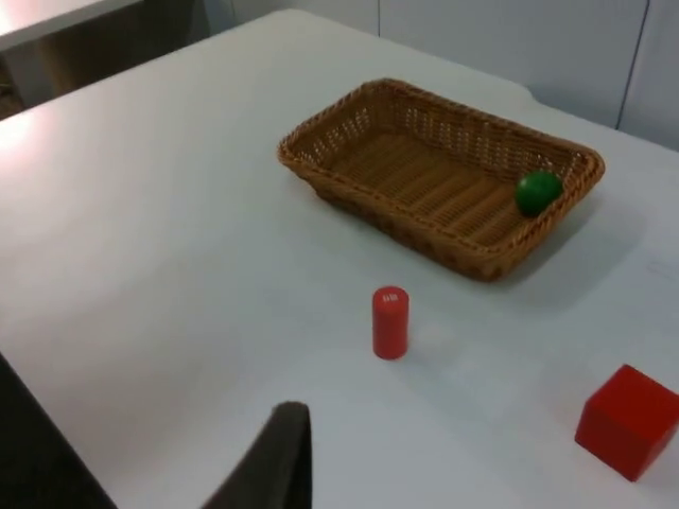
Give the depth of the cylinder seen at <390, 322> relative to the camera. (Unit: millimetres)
It's 498 millimetres away.

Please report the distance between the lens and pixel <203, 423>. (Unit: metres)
0.492 metres.

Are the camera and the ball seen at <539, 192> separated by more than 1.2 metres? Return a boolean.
false

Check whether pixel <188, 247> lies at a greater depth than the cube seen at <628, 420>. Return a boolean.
true

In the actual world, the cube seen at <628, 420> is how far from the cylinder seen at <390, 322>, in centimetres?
Around 17.5 centimetres, point to point.

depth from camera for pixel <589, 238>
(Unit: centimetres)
Around 63.3 centimetres.

